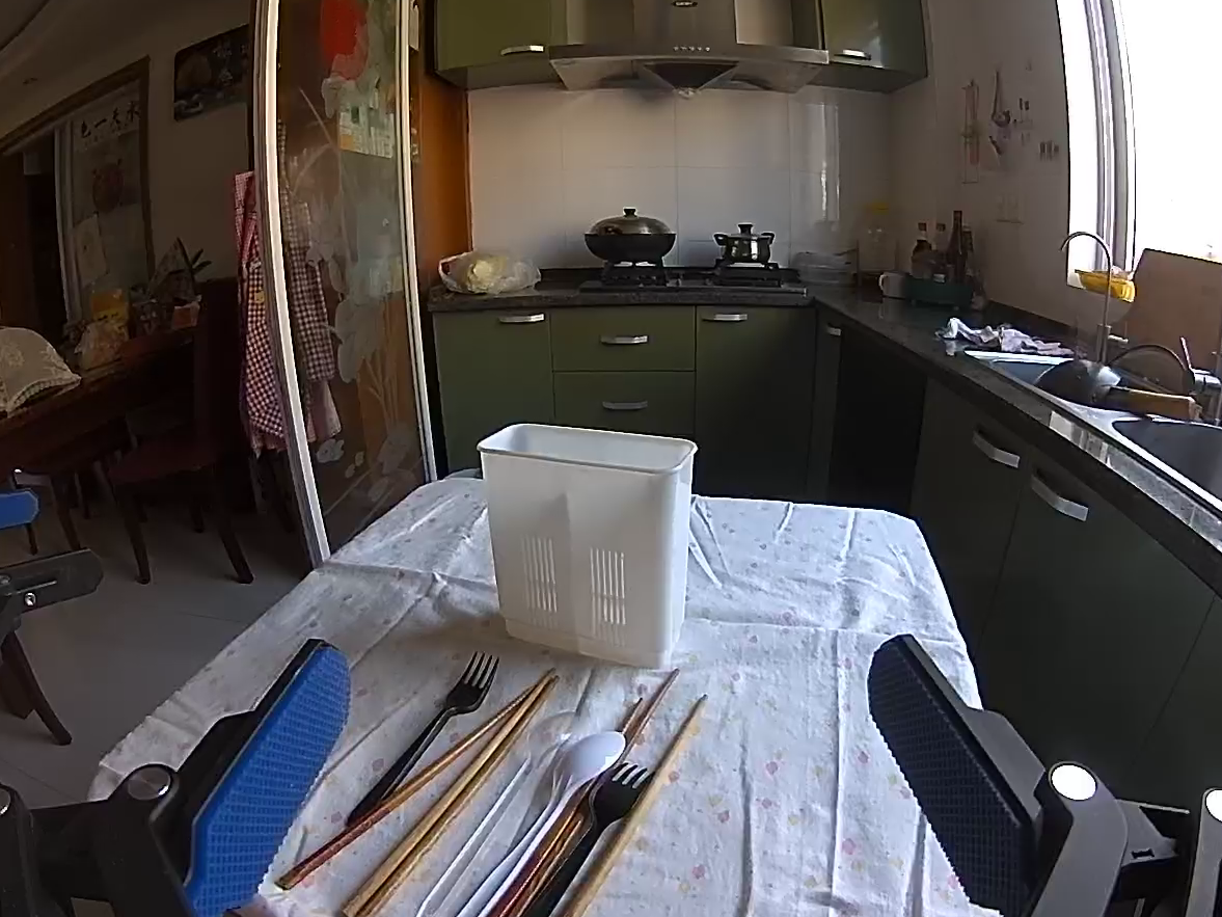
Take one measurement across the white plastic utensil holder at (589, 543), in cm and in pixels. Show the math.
Actual span: about 16.6 cm
Edge pixels: (572, 652), (589, 429)
Apparent span = sqrt((589 - 572)^2 + (652 - 429)^2) = 224 px
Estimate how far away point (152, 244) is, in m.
2.535
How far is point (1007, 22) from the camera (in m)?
1.232
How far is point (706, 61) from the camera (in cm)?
178.1
